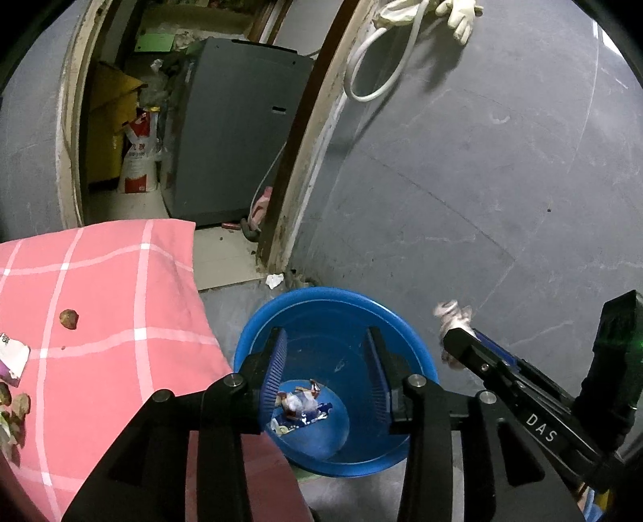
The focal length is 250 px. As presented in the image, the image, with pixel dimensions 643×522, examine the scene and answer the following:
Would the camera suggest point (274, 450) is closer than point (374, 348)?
No

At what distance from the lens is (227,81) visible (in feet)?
2.144

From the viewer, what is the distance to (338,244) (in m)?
0.859

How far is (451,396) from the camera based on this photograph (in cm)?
7.0

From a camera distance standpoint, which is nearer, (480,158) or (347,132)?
(480,158)

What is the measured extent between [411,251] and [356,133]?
419 millimetres

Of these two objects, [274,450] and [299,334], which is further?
[299,334]

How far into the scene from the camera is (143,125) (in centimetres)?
89.9

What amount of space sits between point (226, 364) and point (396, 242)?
60.1 cm

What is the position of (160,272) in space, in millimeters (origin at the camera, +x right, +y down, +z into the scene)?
(-145, 2, 186)

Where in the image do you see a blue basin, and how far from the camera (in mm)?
(402, 321), 369 mm

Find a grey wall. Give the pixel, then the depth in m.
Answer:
(482, 181), 0.451 m

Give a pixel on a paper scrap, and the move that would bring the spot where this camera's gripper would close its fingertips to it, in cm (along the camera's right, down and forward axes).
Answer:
(274, 280), offset (-18.8, 0.3, 81.6)

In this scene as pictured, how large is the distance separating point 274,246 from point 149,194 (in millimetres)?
913

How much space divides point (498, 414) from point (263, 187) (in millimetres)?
1160

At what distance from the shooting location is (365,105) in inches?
25.58

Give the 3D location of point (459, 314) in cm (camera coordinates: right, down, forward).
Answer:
(10.4, 3.3, 16.5)

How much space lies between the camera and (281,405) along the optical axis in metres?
0.446

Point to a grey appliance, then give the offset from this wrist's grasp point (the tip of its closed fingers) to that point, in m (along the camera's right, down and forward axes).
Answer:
(237, 129), offset (-0.341, -0.601, 0.694)

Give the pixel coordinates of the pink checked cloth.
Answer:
[101,301]

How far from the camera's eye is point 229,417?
59 millimetres

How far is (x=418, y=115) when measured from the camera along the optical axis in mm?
533
